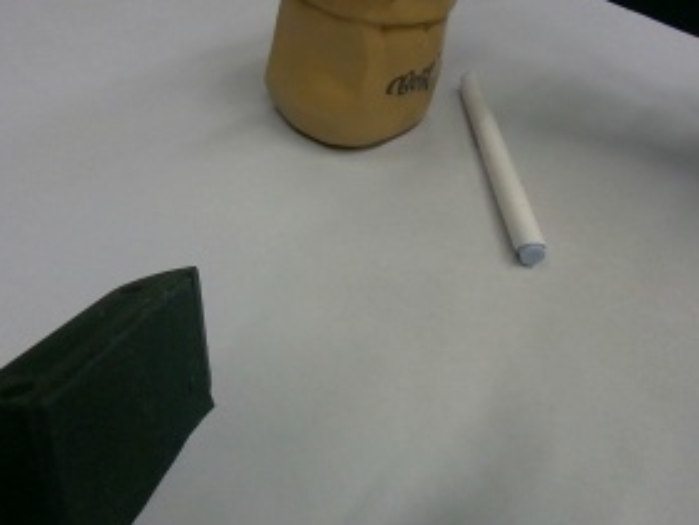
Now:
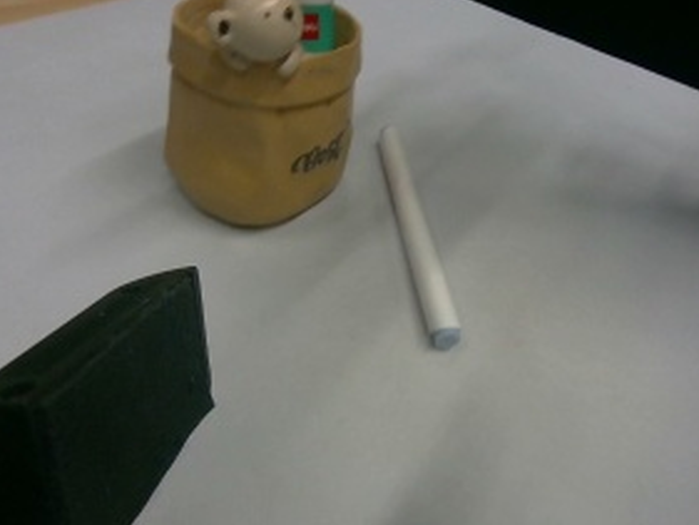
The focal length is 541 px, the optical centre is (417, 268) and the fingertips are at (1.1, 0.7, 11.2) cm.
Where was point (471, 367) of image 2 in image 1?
[554, 288]
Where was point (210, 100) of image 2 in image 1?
[320, 14]
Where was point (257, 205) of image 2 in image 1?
[352, 124]
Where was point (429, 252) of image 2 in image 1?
[512, 178]
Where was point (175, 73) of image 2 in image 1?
out of view
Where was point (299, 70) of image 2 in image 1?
out of view
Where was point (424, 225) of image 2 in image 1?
[507, 155]
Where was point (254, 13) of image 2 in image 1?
out of view
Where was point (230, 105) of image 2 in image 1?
[339, 19]
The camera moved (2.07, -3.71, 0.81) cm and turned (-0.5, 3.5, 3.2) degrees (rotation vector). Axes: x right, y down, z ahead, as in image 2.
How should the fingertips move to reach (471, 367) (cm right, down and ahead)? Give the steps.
Same point in image 1: (554, 288)
Lens distortion: small
Corrected for the turn = (554, 288) rotated by (0.5, -3.5, -3.2) degrees = (520, 276)
Shift in y = 276 - 367 = -91 px
Pixels from centre = 276 - 268 = 8 px
Depth = (focal length × move down - pixels from centre × move ahead) / shift = (541 × (-3.71) - 8 × 0.81) / (-91) = (-2007.11 - 6.48) / (-91) = -2013.59 / (-91) = 22.1 cm
Right of the camera = (x - centre x) × depth / focal length = (471 - 417) × 22.1 / 541 = 2.2 cm
Down from the camera = (y - centre y) × depth / focal length = (367 - 268) × 22.1 / 541 = 4.0 cm
Offset = (right, down, depth) - fingertips = (2.2, 4.0, 22.1) - (1.1, 0.7, 11.2) = (1.1, 3.3, 10.9) cm
If I closed now, would that point be between the fingertips? no
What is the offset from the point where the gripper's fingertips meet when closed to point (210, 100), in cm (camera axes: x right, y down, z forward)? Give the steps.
Same point in image 1: (320, 14)
Lens distortion: small
Corrected for the turn = (320, 14) rotated by (0.5, -3.5, -3.2) degrees = (270, 12)
Shift in y = 12 - 100 = -88 px
Pixels from centre = 12 - 268 = -256 px
Depth = (focal length × move down - pixels from centre × move ahead) / shift = (541 × (-3.71) - (-256) × 0.81) / (-88) = (-2007.11 - (-207.36)) / (-88) = -1799.75 / (-88) = 20.5 cm
Right of the camera = (x - centre x) × depth / focal length = (210 - 417) × 20.5 / 541 = -7.8 cm
Down from the camera = (y - centre y) × depth / focal length = (100 - 268) × 20.5 / 541 = -6.4 cm
Offset = (right, down, depth) - fingertips = (-7.8, -6.4, 20.5) - (1.1, 0.7, 11.2) = (-8.9, -7.1, 9.3) cm
If I closed now, would that point be between the fingertips? no
